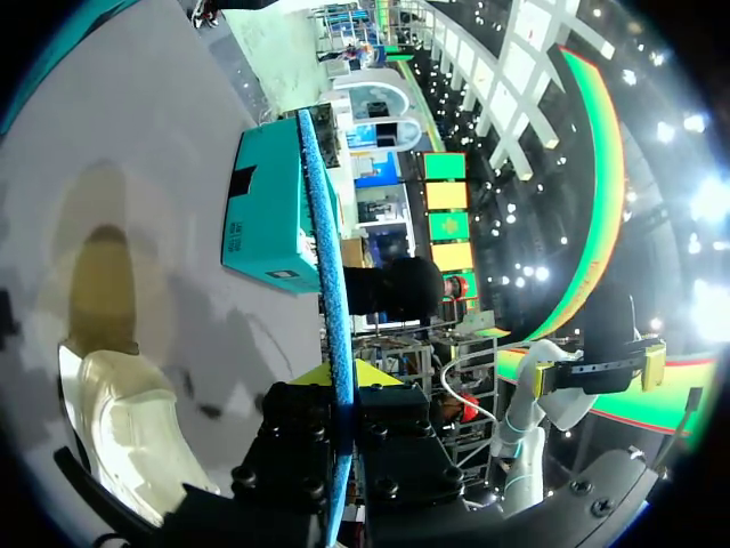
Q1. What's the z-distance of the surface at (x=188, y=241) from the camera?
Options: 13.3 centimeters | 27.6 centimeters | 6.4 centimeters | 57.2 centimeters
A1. 27.6 centimeters

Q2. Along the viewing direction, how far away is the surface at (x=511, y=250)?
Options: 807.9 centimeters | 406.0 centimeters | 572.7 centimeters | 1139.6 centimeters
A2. 572.7 centimeters

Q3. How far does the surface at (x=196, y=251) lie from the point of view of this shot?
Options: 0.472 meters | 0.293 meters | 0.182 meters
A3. 0.293 meters

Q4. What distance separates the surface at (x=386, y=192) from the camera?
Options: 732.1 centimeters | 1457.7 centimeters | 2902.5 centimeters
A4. 732.1 centimeters

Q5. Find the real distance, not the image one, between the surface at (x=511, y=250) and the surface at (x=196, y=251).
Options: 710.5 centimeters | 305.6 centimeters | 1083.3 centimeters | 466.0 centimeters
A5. 710.5 centimeters

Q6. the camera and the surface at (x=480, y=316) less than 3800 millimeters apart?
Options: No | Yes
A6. No

